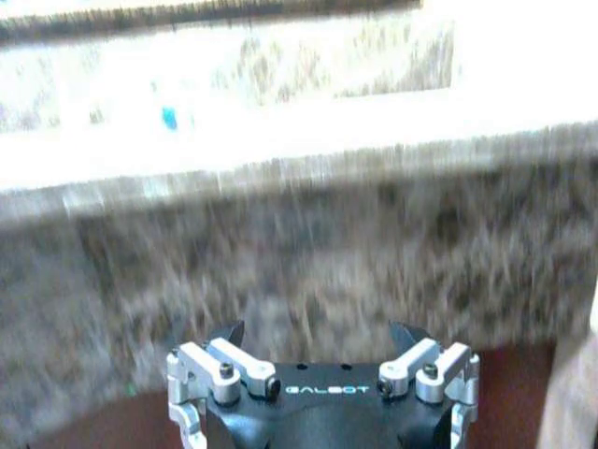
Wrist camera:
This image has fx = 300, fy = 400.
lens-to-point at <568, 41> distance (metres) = 0.39
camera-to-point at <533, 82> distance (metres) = 0.44
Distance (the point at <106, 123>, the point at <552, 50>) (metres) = 0.78
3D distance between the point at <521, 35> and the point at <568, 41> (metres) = 0.08
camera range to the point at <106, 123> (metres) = 0.62
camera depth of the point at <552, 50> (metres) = 0.41
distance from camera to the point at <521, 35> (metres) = 0.46
